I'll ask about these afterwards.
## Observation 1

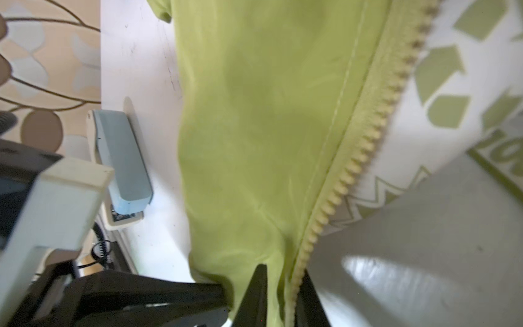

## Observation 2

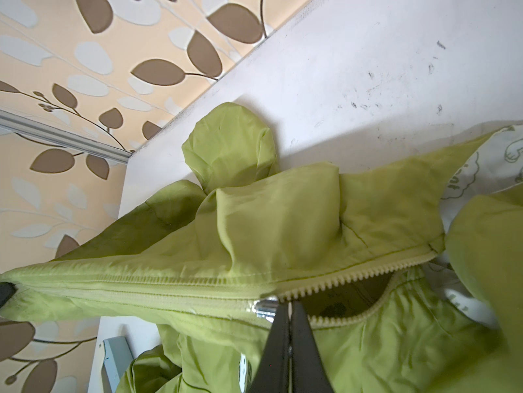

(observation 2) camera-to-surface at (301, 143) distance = 30.4 cm
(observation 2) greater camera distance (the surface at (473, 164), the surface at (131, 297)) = the surface at (131, 297)
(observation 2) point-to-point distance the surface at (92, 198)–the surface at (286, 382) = 92.3 cm
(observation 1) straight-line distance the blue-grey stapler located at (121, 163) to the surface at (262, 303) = 25.8 cm
